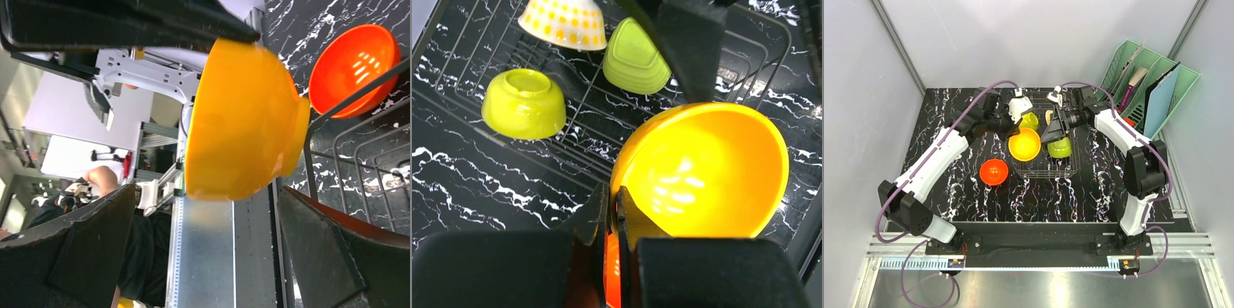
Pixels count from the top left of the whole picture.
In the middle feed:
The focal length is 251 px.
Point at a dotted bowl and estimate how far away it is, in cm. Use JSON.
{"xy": [562, 22], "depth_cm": 29.3}
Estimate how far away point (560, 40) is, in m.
0.299
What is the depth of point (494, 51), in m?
0.425
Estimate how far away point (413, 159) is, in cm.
43.3
